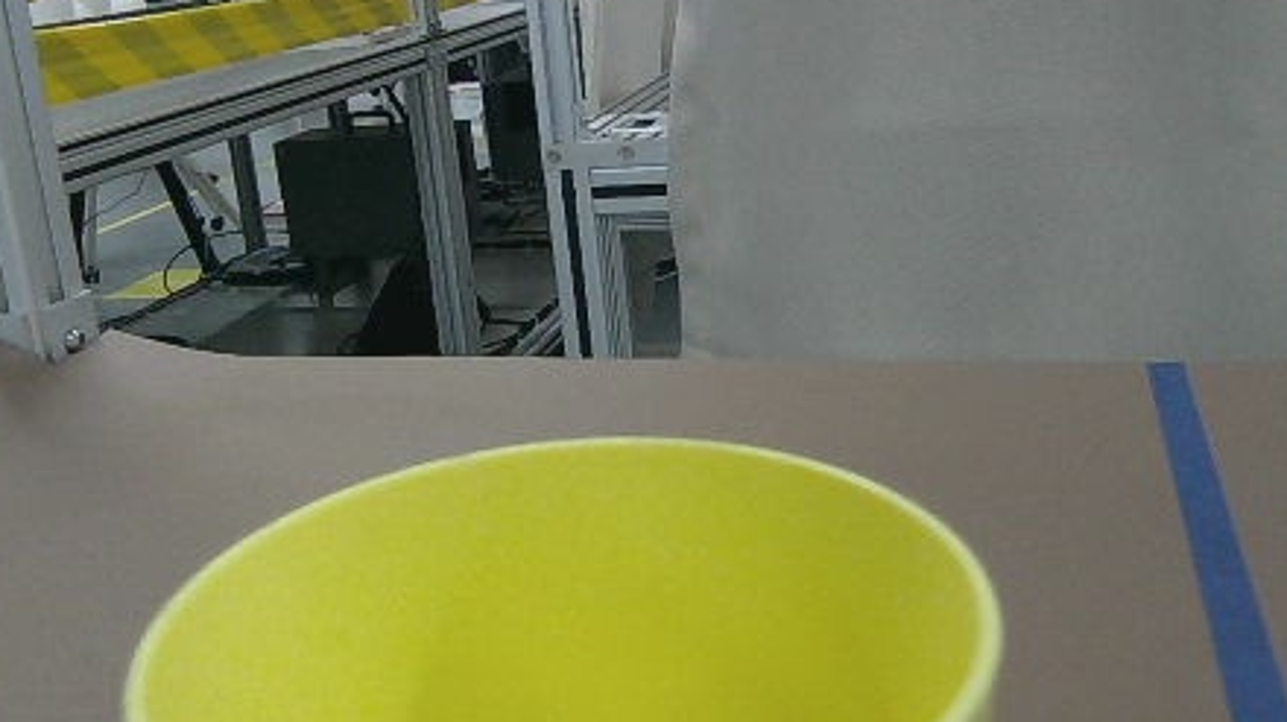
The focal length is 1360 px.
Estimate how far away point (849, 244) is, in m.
1.02
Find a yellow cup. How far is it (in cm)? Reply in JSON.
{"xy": [560, 688], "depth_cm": 16.4}
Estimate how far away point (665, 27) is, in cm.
129.2
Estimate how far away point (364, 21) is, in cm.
222.0
